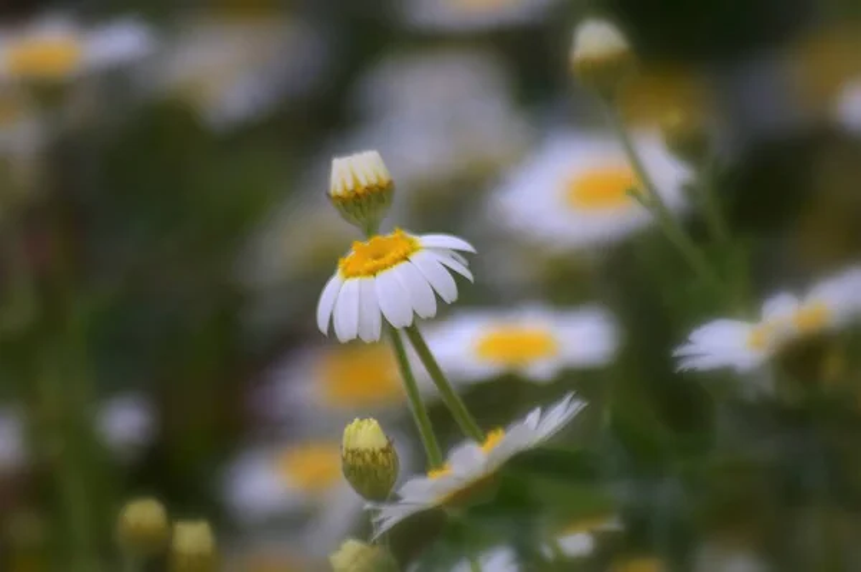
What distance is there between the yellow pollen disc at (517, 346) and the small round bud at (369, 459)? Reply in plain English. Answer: The yellow pollen disc at (517, 346) and the small round bud at (369, 459) sit about 10.4 cm from each other.
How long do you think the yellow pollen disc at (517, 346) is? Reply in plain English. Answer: A ruler laid along the yellow pollen disc at (517, 346) would read about 1.3 cm.
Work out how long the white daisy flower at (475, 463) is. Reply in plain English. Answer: The estimated length of the white daisy flower at (475, 463) is 2.6 cm.
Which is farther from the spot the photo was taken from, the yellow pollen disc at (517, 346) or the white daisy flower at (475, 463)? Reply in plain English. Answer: Measured from the camera, the farther of the yellow pollen disc at (517, 346) and the white daisy flower at (475, 463) is the yellow pollen disc.
